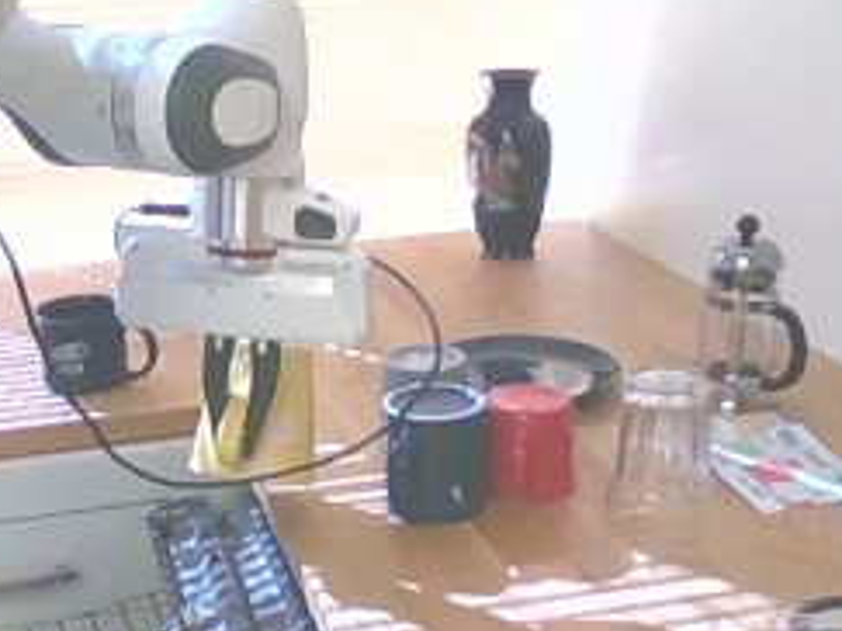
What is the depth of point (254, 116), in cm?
91.9
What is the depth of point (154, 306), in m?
1.050
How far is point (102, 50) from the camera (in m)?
0.919
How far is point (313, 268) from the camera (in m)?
1.014
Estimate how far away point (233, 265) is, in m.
1.028
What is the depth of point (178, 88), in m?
0.877
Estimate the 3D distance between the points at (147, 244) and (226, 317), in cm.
8.2
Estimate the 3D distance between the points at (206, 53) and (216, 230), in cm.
14.6
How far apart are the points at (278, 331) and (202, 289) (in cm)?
6.7
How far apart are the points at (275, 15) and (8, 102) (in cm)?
19.6
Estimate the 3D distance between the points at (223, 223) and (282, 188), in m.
0.050
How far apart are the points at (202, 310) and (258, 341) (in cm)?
4.9
